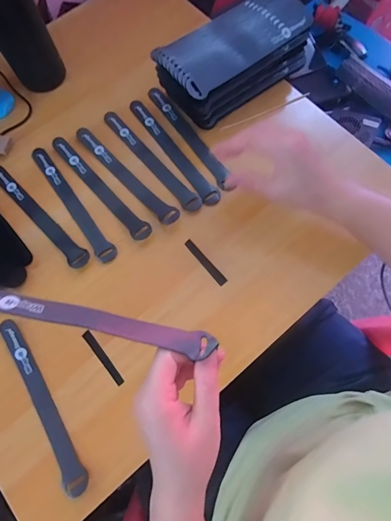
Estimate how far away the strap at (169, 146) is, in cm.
43.9
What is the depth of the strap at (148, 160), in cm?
43.6
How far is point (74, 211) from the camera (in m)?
0.414
